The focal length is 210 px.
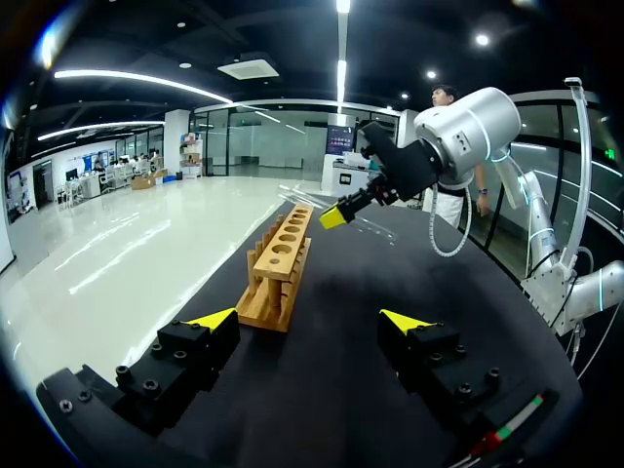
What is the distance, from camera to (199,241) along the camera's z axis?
7.015 feet

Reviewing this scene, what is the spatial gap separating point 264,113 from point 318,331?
6593 millimetres

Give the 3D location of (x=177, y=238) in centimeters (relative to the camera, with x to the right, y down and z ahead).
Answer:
(-172.0, 0.6, 213.6)

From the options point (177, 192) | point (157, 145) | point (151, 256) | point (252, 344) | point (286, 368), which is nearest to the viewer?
point (286, 368)

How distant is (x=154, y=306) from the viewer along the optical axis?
3.618ft

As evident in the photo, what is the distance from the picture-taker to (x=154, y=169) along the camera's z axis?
492.4 cm

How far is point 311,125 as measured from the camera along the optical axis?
212.74 inches

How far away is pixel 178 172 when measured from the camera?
5439 millimetres

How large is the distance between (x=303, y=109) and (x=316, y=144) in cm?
118.5

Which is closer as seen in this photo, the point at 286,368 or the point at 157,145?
the point at 286,368

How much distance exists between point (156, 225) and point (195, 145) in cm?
443.3

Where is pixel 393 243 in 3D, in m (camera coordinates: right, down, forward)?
(0.197, 0.014, 0.502)

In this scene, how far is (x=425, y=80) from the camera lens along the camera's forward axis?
2653 mm

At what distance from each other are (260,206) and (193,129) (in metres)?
4.957

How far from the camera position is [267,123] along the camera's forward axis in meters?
5.423

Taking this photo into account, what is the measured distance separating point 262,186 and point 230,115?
3087mm

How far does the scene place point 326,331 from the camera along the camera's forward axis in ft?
0.756

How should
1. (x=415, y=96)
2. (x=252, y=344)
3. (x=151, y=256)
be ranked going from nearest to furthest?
1. (x=252, y=344)
2. (x=151, y=256)
3. (x=415, y=96)

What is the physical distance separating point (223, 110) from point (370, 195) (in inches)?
280.73

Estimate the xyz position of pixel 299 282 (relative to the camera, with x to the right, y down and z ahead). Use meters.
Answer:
(-0.026, 0.069, 0.316)

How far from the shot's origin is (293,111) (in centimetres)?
526.9

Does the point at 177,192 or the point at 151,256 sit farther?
the point at 177,192

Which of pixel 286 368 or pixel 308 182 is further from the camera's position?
pixel 308 182
